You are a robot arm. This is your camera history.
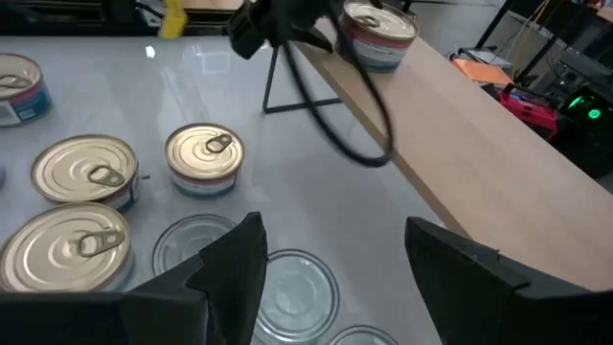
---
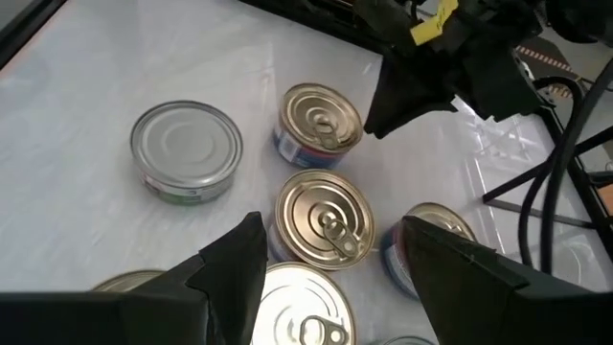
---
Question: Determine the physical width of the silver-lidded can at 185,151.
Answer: Roughly 8.2 cm

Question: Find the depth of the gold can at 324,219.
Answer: Roughly 24.8 cm

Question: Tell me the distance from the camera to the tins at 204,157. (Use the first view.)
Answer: Roughly 34.5 cm

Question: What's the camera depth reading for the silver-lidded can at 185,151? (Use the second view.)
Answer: Roughly 24.6 cm

